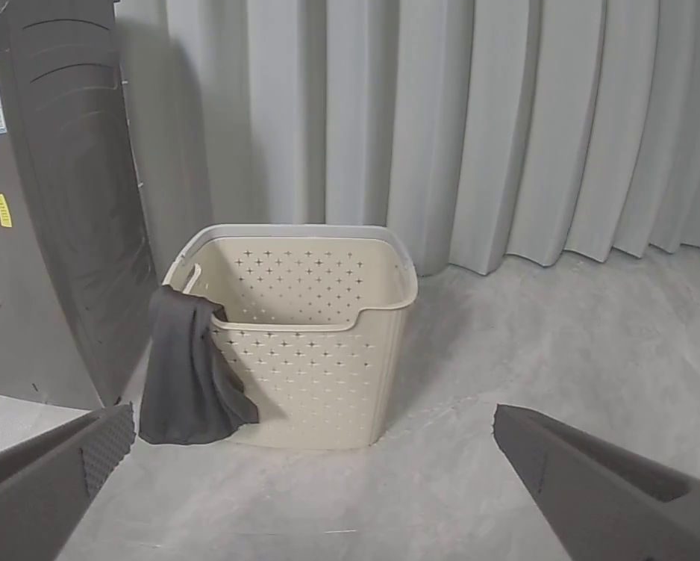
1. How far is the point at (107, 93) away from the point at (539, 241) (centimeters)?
~130.8 cm
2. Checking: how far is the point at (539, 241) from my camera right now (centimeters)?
Close to 124.3 cm.
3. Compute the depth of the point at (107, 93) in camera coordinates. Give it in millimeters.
That's 636 mm.
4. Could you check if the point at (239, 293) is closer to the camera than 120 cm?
Yes.
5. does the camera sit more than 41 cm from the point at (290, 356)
Yes.
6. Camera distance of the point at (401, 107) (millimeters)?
It's about 974 mm away.
